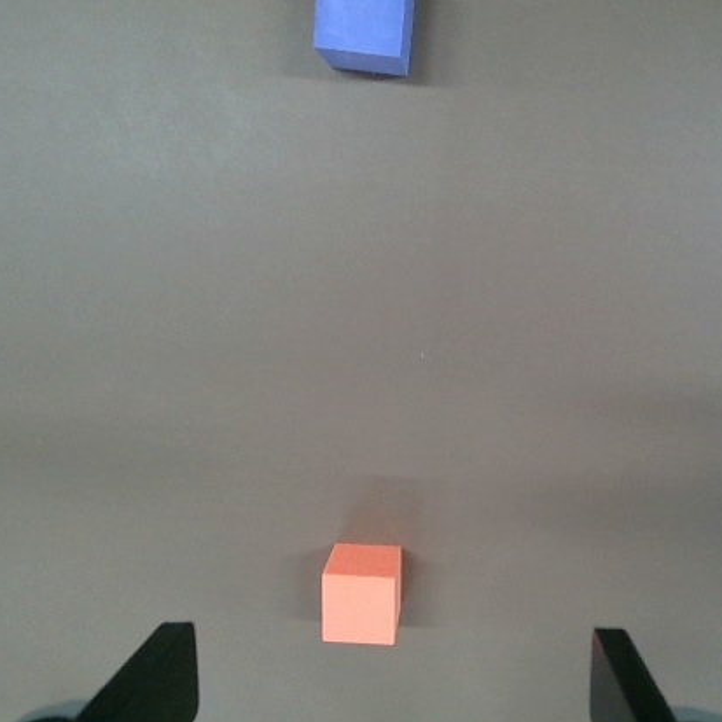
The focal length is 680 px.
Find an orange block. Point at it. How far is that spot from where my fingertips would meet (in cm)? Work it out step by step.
Where the fingertips would meet: pixel (400, 640), depth: about 16.4 cm
Orange block: pixel (361, 583), depth: about 55.9 cm
Ahead = object depth - fingertip depth = 55.9 - 16.4 = 39.5 cm
Right of the fingertips: about -5.9 cm
Down from the fingertips: about 9.6 cm
Total distance = sqrt(ahead^2 + right^2 + down^2) = sqrt(39.5^2 + (-5.9)^2 + 9.6^2) = 41.1 cm
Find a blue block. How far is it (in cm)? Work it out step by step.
Location: (364, 7)
Edges: (316, 19), (412, 24)
Size in the image = sqrt((412 - 316)^2 + (24 - 19)^2) = 96 px
Actual size: about 6.4 cm
Depth = focal length * actual size / size in the image = 680 * 6.4 / 96 = 45.3 cm
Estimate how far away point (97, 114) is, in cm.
52.0
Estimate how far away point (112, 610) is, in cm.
63.2
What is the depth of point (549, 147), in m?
0.521
